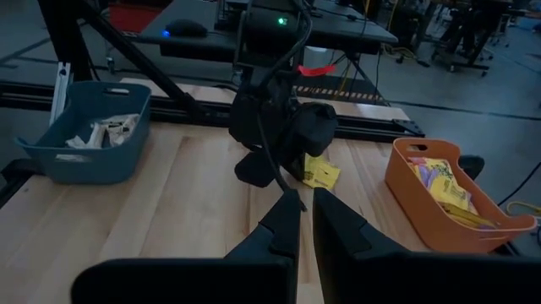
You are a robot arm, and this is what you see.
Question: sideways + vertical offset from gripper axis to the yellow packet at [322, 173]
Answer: 80 mm right; 157 mm down

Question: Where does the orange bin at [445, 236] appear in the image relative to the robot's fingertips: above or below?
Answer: below

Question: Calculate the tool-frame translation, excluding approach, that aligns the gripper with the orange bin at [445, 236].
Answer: 230 mm right; 185 mm down

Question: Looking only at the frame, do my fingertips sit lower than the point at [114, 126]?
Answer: yes

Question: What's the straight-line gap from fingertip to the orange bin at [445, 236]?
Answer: 367 mm

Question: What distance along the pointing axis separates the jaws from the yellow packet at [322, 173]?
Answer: 366 mm

